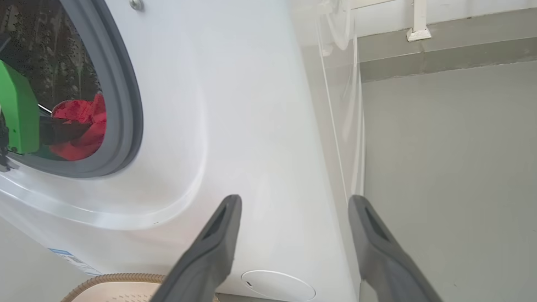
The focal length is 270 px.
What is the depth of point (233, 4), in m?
0.132
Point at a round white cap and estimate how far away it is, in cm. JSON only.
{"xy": [278, 285], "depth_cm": 35.8}
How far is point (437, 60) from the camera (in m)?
0.775
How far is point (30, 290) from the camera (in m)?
0.575
